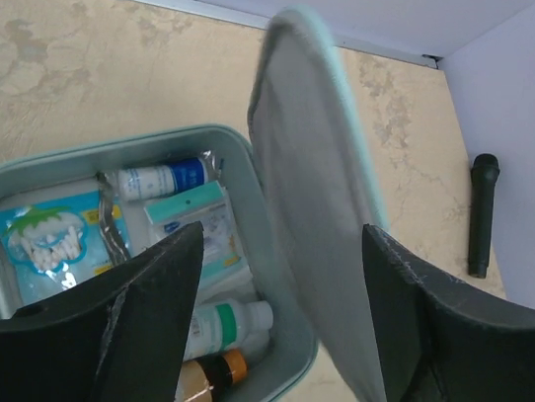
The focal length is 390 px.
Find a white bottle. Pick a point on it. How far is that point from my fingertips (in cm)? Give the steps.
Where the fingertips would meet: pixel (281, 231), depth ~ 14.8 cm
White bottle: pixel (220, 325), depth ~ 35.1 cm
Ahead = object depth - fingertip depth = 35.1 - 14.8 = 20.3 cm
Right of the fingertips ~ -6.7 cm
Down from the fingertips ~ 12.0 cm
Distance = sqrt(ahead**2 + right**2 + down**2) = sqrt(20.3**2 + (-6.7)**2 + 12.0**2) = 24.5 cm
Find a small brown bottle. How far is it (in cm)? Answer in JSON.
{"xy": [207, 376], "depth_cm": 33.6}
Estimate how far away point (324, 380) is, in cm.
44.5
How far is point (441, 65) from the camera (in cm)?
82.7
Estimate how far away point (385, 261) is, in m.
0.11
